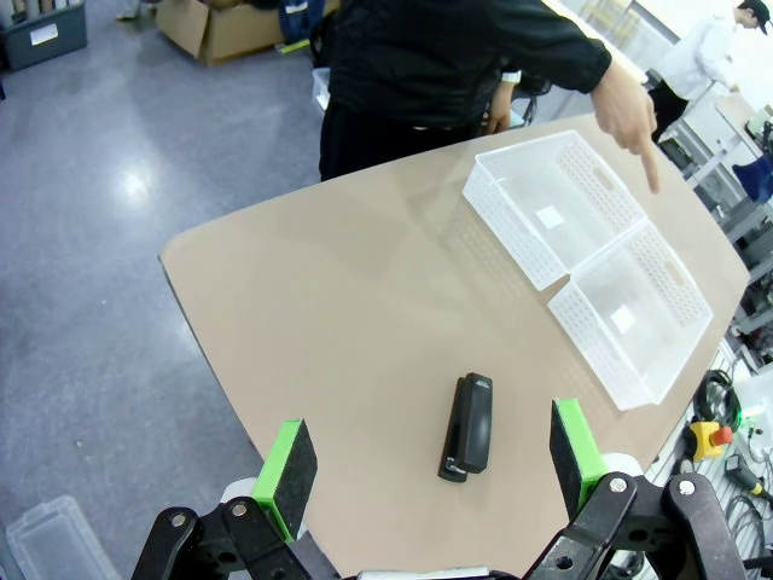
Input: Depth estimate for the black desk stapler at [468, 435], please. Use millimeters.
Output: Looks like 427mm.
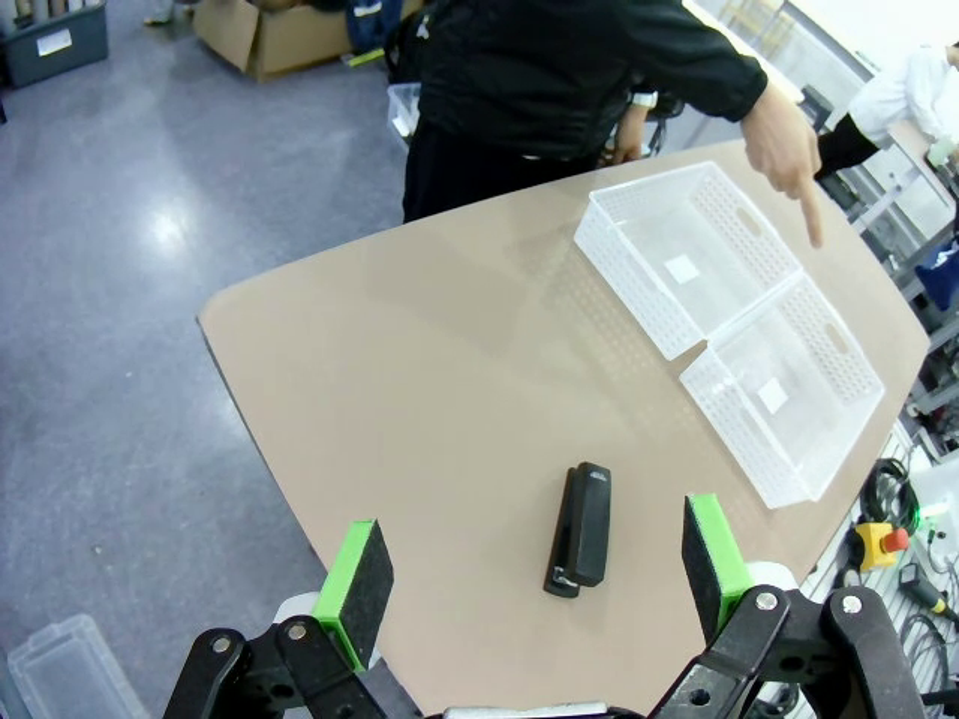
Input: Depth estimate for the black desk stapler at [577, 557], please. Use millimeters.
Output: Looks like 416mm.
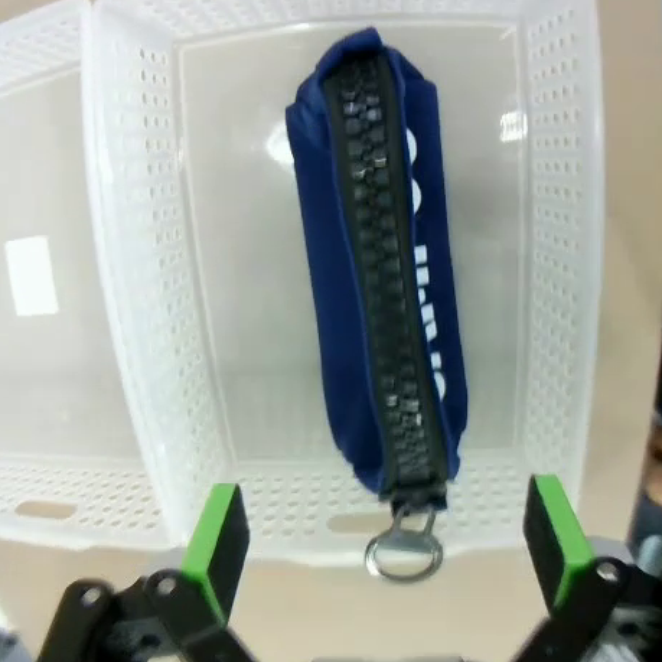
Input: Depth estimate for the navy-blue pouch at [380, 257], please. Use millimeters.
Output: Looks like 183mm.
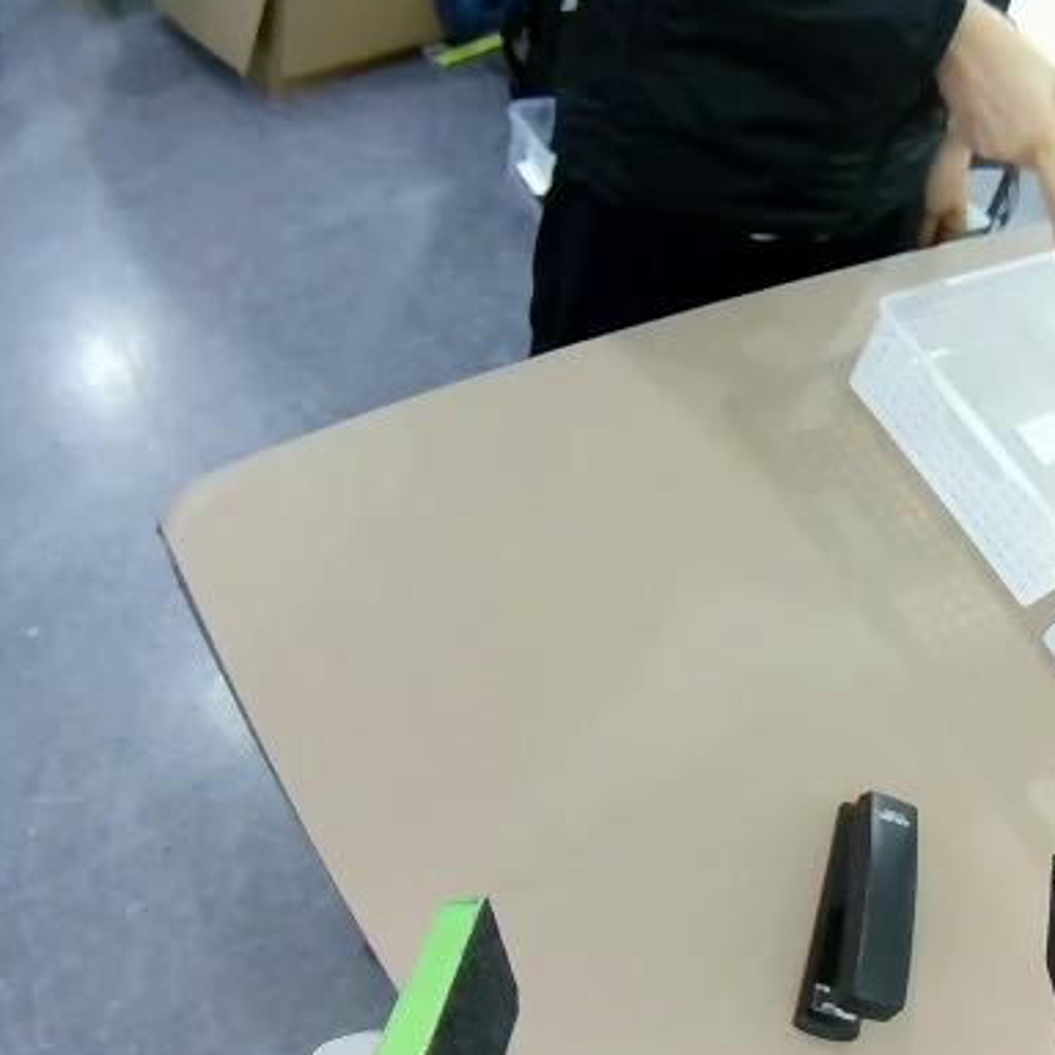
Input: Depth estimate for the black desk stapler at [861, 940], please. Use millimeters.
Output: Looks like 424mm.
